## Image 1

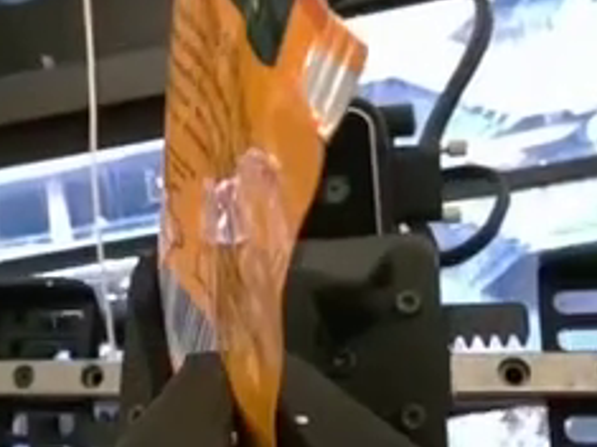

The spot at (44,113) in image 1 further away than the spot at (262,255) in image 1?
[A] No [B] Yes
B
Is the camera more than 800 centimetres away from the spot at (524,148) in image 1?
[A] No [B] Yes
A
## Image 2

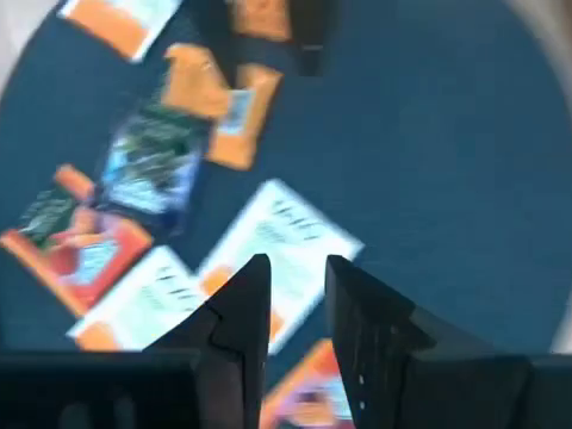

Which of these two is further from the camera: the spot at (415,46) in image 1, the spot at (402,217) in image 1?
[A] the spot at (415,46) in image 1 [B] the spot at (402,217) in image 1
A
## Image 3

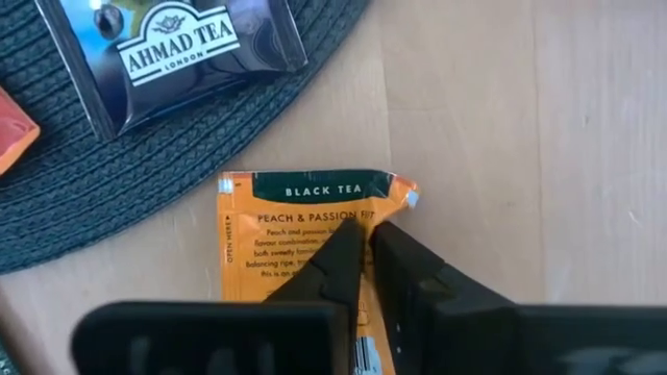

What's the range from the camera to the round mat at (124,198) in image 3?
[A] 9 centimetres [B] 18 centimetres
A
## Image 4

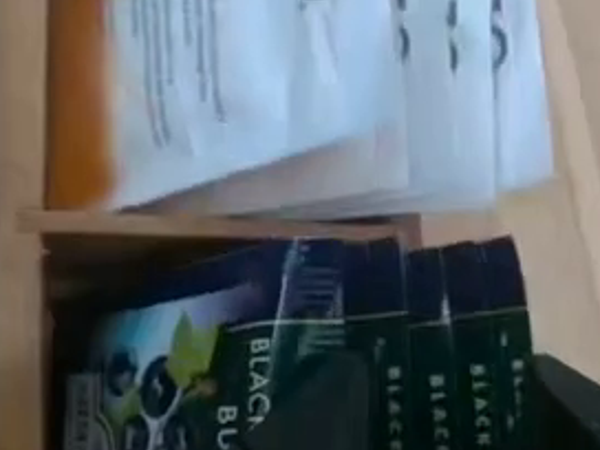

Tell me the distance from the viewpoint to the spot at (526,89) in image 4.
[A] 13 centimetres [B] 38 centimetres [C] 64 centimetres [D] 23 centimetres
A
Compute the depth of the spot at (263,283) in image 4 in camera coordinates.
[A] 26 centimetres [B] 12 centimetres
B
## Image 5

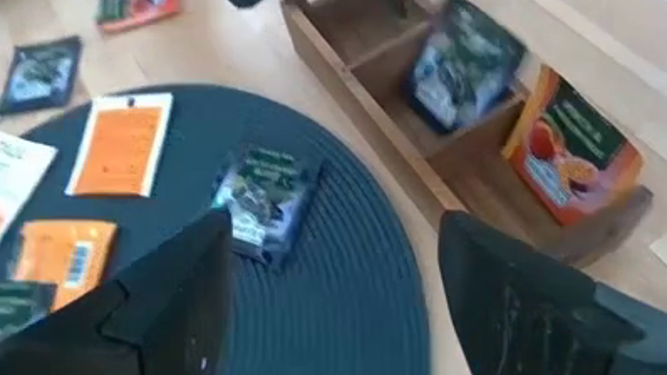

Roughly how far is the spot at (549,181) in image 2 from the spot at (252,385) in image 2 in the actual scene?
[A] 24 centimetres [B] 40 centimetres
A
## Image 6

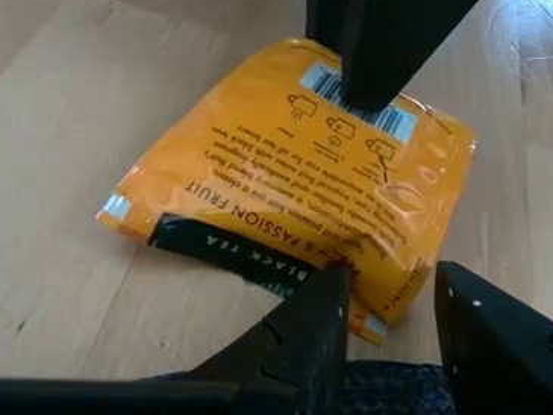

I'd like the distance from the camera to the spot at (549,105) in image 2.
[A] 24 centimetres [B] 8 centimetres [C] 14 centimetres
A
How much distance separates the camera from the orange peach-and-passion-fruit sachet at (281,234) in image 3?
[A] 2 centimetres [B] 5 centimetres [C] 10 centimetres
C
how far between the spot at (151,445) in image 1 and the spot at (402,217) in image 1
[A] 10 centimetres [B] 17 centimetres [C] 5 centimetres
B
